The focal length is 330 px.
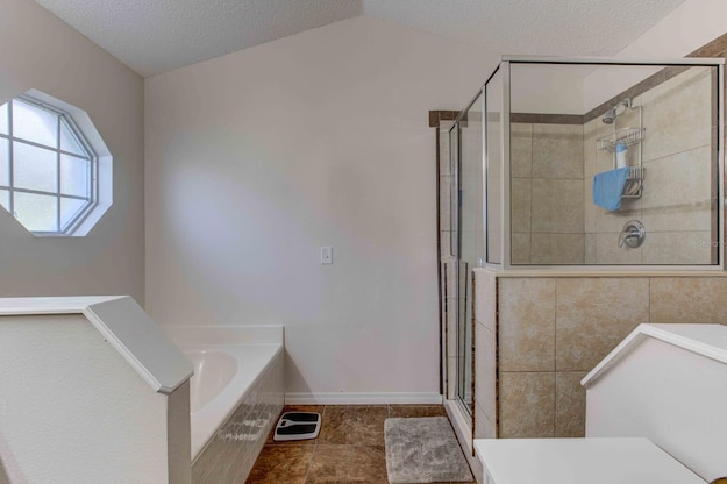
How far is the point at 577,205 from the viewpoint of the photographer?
1743 millimetres

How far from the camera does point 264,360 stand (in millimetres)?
2067

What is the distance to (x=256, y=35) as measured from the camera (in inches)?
88.7

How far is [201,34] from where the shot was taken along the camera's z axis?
210 centimetres

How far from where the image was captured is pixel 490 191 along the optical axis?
162 centimetres

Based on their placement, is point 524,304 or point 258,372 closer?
point 524,304

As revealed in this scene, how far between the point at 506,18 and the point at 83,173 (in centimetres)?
277

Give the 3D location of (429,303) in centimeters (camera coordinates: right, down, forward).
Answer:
(48, 44, 238)

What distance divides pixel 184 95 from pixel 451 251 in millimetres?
2211

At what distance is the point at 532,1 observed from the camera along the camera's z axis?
72.6 inches

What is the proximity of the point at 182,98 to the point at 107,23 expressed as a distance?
0.58 meters

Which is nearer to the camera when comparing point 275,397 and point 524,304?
point 524,304

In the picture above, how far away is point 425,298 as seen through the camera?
2.38 metres

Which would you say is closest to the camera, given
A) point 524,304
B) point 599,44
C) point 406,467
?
point 524,304

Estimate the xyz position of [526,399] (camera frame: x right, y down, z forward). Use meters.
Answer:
(0.71, 0.69, 1.43)

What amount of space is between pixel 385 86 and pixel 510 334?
1.84 metres

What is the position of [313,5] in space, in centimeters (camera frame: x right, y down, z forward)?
(-32, -152, 213)

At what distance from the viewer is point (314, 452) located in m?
1.84

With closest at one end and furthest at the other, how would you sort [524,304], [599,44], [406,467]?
[524,304]
[406,467]
[599,44]

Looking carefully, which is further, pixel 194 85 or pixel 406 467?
pixel 194 85

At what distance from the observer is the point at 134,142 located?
230cm

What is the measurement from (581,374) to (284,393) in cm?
184

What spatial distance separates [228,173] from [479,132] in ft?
5.59
